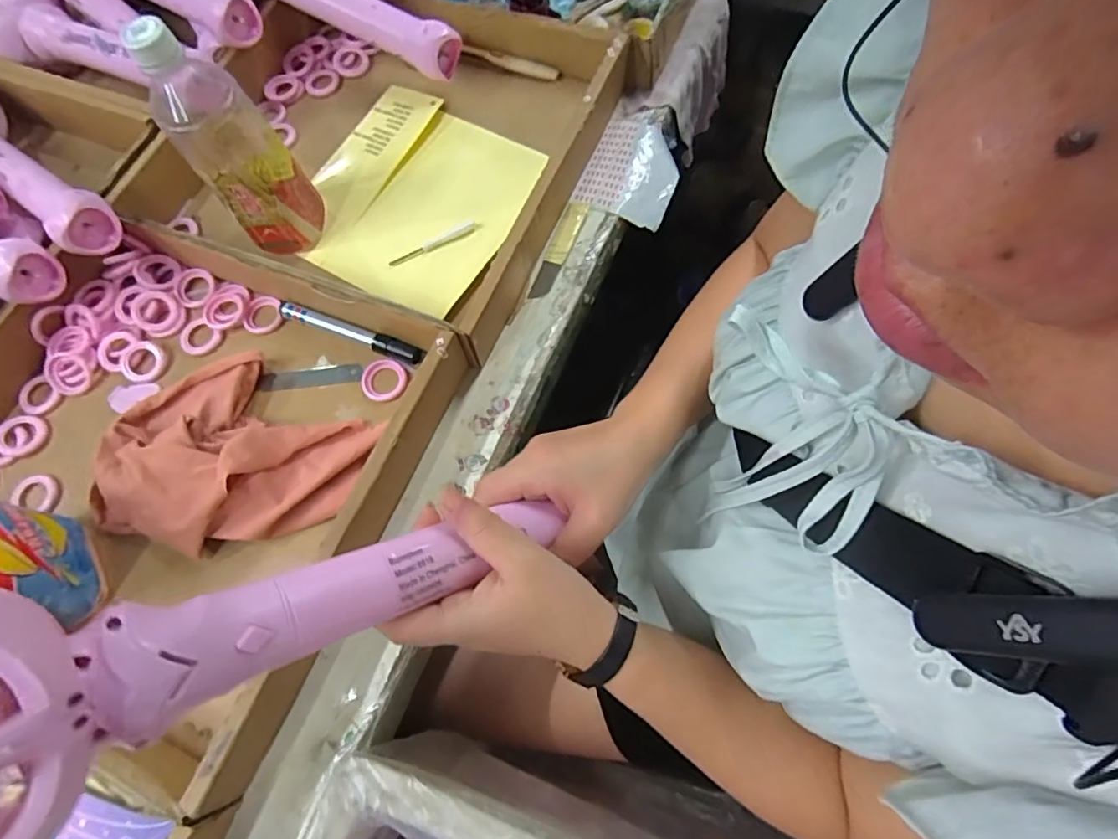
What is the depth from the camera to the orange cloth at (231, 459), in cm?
42.1
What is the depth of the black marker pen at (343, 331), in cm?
46.7
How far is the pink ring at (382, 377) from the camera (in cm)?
45.5
